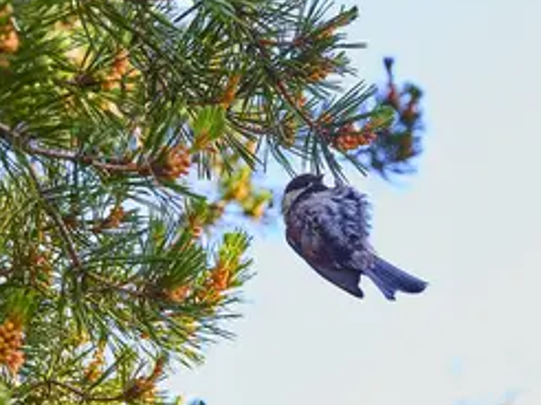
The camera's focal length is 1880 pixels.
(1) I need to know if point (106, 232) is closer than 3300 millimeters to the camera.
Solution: yep
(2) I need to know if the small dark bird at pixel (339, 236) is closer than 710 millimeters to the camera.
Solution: nope
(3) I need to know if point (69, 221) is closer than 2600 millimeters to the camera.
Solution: yep
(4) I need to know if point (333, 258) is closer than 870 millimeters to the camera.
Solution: nope
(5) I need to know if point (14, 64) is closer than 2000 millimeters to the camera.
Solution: yep
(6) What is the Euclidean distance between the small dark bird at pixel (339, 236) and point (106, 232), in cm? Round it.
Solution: Somewhere around 16 centimeters.
